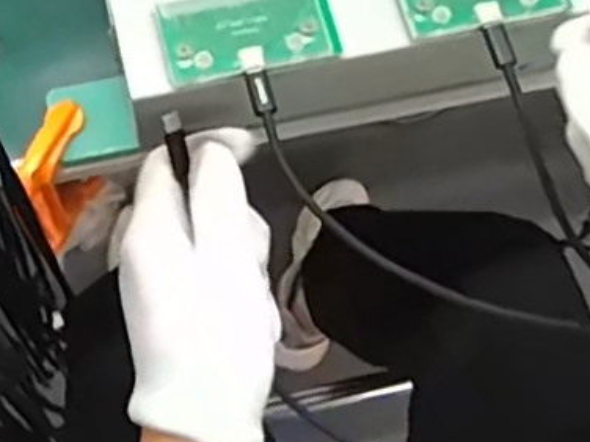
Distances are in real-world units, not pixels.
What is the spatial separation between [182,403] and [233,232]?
0.07 meters

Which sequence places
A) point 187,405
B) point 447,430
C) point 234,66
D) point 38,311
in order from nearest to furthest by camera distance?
point 187,405 → point 234,66 → point 38,311 → point 447,430

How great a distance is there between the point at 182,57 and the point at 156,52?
0.051 feet

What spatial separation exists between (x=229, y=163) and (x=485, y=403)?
0.39 metres

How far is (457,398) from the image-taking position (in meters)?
0.69

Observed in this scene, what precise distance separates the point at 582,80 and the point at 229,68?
0.467ft

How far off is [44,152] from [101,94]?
44mm

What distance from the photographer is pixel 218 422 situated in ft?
1.08

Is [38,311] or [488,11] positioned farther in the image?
[38,311]

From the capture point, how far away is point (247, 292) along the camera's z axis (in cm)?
34.6

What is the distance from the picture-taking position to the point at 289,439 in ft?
3.37

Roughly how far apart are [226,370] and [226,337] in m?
0.01

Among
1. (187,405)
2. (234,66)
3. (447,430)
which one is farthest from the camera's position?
(447,430)

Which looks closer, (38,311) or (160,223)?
(160,223)

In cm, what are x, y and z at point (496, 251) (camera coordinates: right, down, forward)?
(17.5, 2.7, 80.1)

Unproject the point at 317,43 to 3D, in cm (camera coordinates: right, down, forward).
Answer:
(0.9, -7.8, 39.4)

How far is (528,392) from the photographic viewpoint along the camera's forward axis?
66.6cm

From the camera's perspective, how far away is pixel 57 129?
420 millimetres

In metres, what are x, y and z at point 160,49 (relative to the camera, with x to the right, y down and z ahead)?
(-0.059, -0.075, 0.392)

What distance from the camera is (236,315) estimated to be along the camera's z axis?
34.3 centimetres

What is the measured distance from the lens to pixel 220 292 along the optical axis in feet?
1.13

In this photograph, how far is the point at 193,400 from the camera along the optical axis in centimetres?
33.2

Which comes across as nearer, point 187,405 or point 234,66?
point 187,405
